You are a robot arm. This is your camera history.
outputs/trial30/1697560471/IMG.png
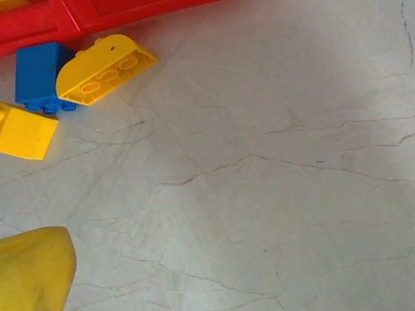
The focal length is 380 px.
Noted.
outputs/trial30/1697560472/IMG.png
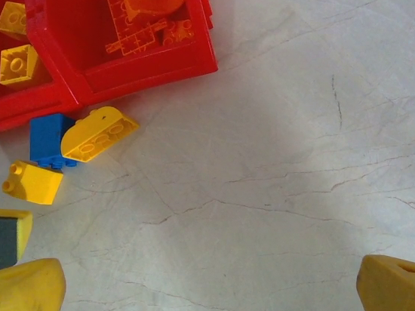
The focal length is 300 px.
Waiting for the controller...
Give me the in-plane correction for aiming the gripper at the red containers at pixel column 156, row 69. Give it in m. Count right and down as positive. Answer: (-0.041, -0.035)
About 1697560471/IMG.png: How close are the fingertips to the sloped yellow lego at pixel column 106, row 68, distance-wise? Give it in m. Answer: 0.194
